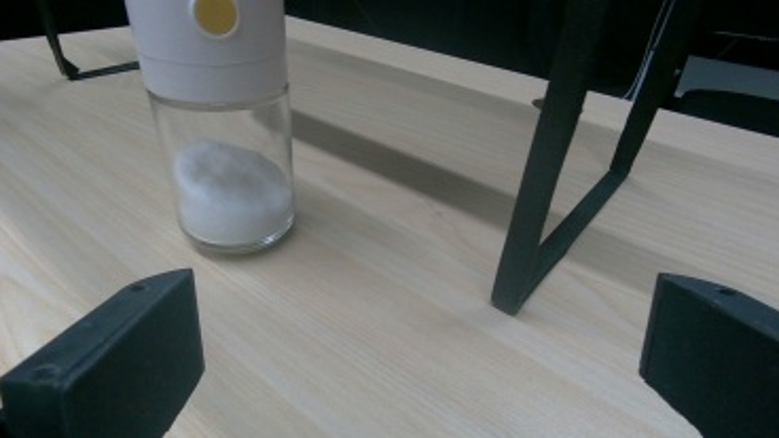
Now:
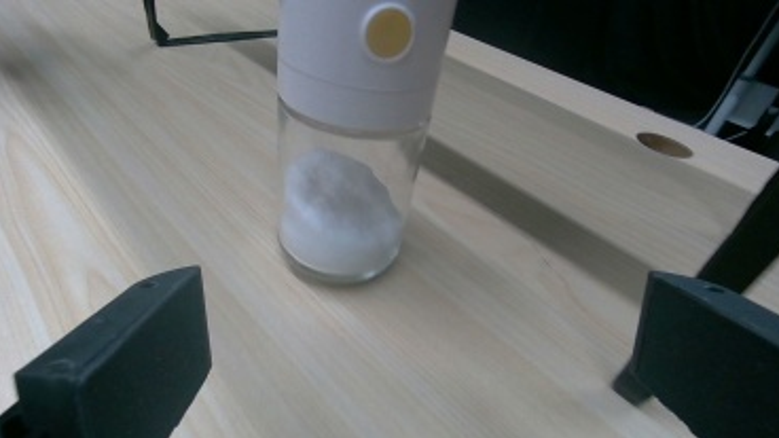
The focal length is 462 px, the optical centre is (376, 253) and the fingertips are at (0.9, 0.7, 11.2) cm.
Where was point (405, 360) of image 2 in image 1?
[304, 308]
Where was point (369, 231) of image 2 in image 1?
[258, 201]
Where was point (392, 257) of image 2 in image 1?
[287, 223]
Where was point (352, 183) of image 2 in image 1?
[240, 163]
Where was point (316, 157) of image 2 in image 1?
[204, 145]
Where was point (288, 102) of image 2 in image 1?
[154, 90]
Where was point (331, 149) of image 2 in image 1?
[213, 136]
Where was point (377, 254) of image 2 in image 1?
[270, 220]
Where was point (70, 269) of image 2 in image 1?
out of view
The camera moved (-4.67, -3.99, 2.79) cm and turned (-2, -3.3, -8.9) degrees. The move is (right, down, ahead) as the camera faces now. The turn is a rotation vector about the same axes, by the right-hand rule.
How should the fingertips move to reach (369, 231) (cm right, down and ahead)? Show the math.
Same point in image 1: (258, 201)
Lens distortion: small
With the camera's turn undone = (258, 201) rotated by (2, 3.3, 8.9) degrees = (296, 170)
Shift in x = 296 − 369 = -73 px
Pixels from centre = 296 − 376 = -80 px
Depth = (focal length × move right − pixels from centre × move ahead) ÷ shift = (462 × (-4.67) − (-80) × 2.79) ÷ (-73) = (-2157.54 − (-223.2)) ÷ (-73) = -1934.34 ÷ (-73) = 26.5 cm
Right of the camera = (x − centre x) × depth ÷ focal length = (369 − 376) × 26.5 ÷ 462 = -0.4 cm
Down from the camera = (y − centre y) × depth ÷ focal length = (231 − 253) × 26.5 ÷ 462 = -1.3 cm
From the fingertips = (right, down, depth) − fingertips = (-0.4, -1.3, 26.5) − (0.9, 0.7, 11.2) = (-1.3, -2.0, 15.3) cm
If I closed now, would that point be between the fingertips? no
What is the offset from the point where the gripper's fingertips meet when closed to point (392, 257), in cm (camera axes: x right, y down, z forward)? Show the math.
Same point in image 1: (287, 223)
Lens distortion: small
With the camera's turn undone = (287, 223) rotated by (2, 3.3, 8.9) degrees = (321, 196)
Shift in x = 321 − 392 = -71 px
Pixels from centre = 321 − 376 = -55 px
Depth = (focal length × move right − pixels from centre × move ahead) ÷ shift = (462 × (-4.67) − (-55) × 2.79) ÷ (-71) = (-2157.54 − (-153.45)) ÷ (-71) = -2004.09 ÷ (-71) = 28.2 cm
Right of the camera = (x − centre x) × depth ÷ focal length = (392 − 376) × 28.2 ÷ 462 = 1.0 cm
Down from the camera = (y − centre y) × depth ÷ focal length = (257 − 253) × 28.2 ÷ 462 = 0.2 cm
From the fingertips = (right, down, depth) − fingertips = (1.0, 0.2, 28.2) − (0.9, 0.7, 11.2) = (0.1, -0.5, 17.0) cm
If I closed now, would that point be between the fingertips? no
